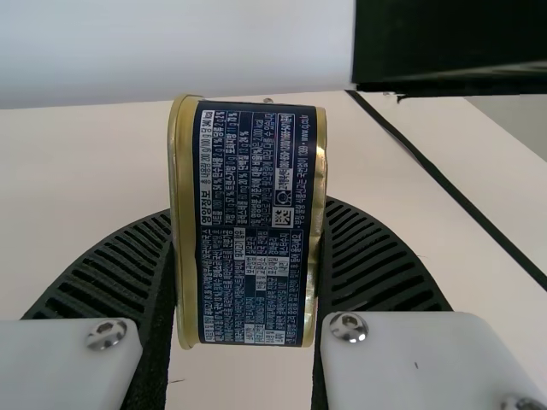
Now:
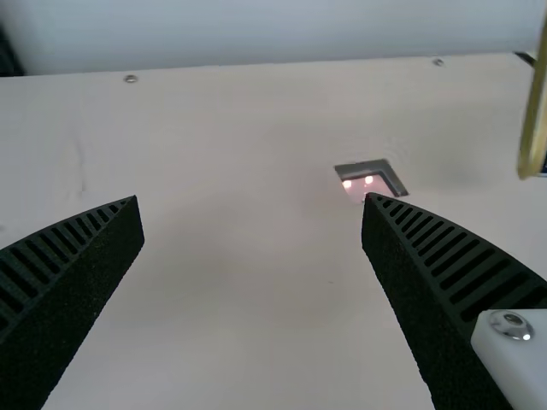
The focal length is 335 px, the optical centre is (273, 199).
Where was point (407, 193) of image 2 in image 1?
hidden
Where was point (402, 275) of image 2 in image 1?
on the gripper
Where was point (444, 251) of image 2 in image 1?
on the gripper
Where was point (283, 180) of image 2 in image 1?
[33, 273]
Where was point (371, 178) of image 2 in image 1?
hidden
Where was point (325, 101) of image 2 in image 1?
[123, 151]
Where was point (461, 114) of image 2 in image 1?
hidden
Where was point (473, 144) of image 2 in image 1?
hidden
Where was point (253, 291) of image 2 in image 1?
out of view
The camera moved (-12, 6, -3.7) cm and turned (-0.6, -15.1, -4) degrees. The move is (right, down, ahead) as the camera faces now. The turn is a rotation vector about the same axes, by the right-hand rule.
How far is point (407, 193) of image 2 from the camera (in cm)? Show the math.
In image 1: hidden, so can't triangulate
Estimated depth ≈ 32.5 cm
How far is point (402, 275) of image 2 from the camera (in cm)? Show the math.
In image 1: it moves with the camera, so can't triangulate
Estimated depth ≈ 9.6 cm
